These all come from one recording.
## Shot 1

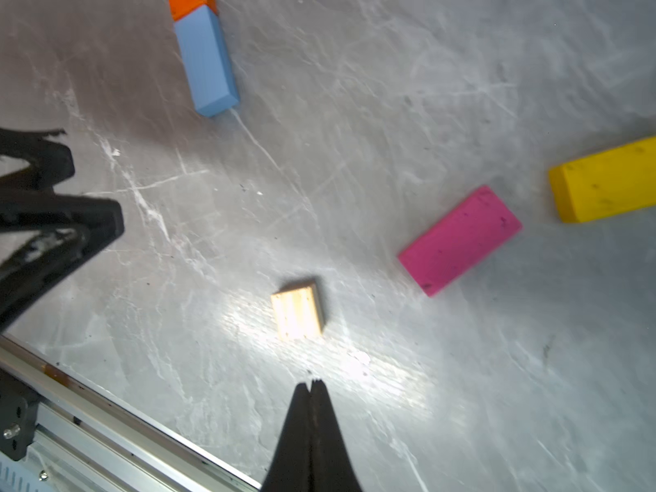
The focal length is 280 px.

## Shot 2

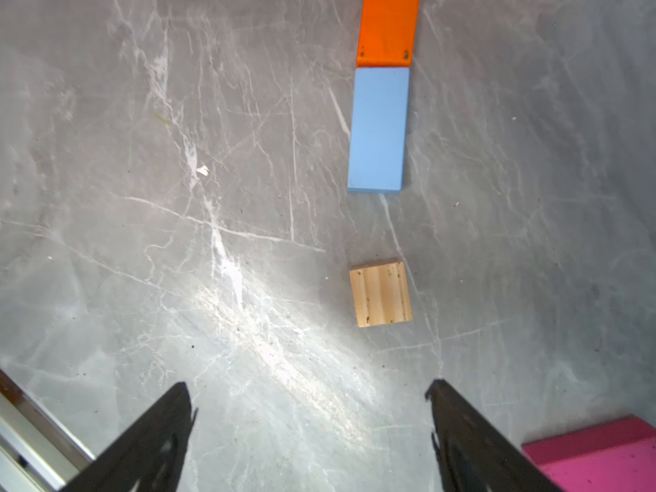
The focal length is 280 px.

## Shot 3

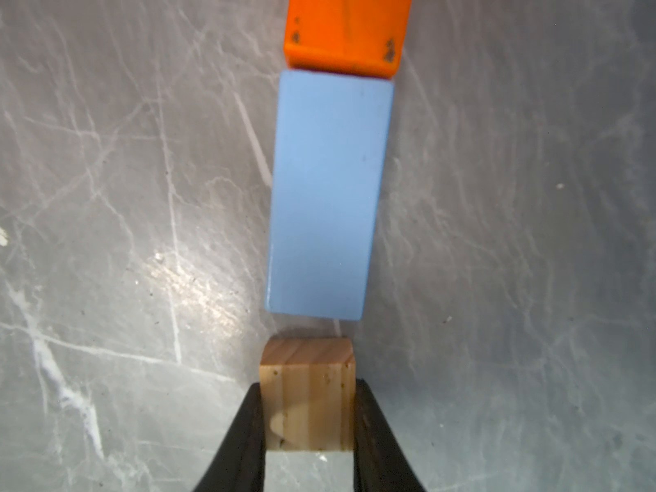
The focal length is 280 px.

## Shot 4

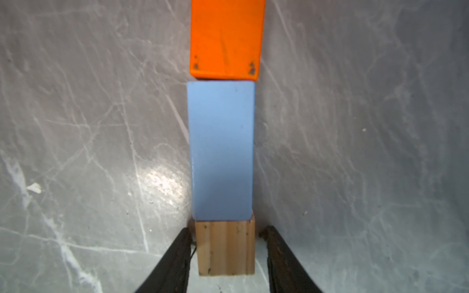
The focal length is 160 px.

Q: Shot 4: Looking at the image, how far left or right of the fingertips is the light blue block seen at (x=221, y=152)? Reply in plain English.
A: 4 mm left to line up with the light blue block seen at (x=221, y=152).
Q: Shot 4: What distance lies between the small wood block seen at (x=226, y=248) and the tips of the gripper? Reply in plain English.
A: That's about 13 mm.
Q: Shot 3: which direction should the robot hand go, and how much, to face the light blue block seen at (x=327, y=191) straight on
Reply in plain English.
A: Slide 3 mm right and 66 mm up.
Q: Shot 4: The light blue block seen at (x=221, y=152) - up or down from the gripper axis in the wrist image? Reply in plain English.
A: The answer is up.
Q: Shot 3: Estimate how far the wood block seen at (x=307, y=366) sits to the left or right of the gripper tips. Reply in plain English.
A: Maybe 2 mm left.
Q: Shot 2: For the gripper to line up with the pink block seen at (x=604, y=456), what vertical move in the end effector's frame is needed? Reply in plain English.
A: A correction of 65 mm down.
